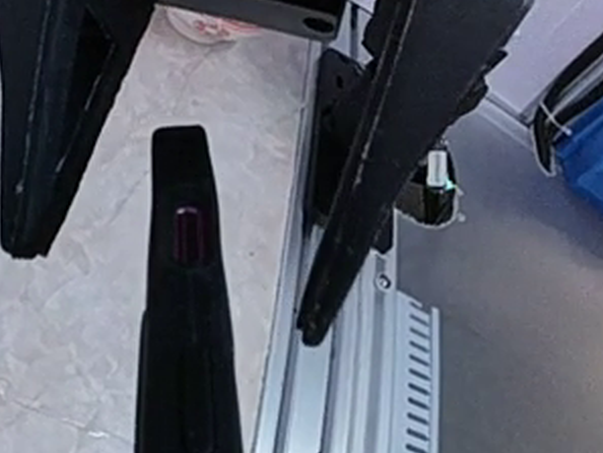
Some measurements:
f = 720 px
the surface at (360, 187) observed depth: 12cm
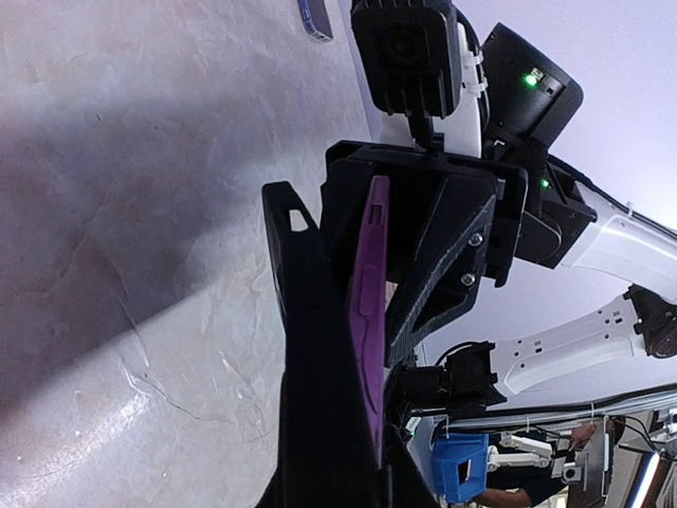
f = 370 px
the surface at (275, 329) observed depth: 25cm
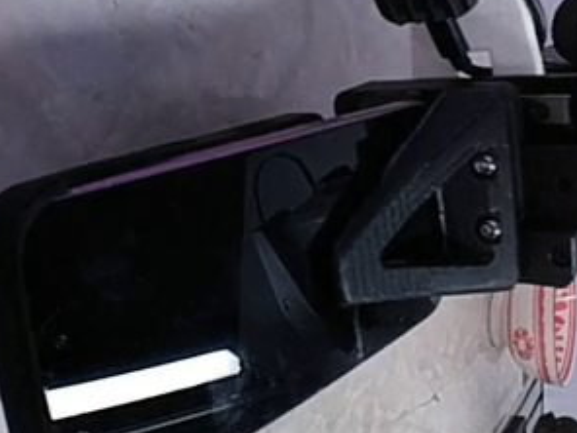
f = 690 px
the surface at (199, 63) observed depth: 24cm
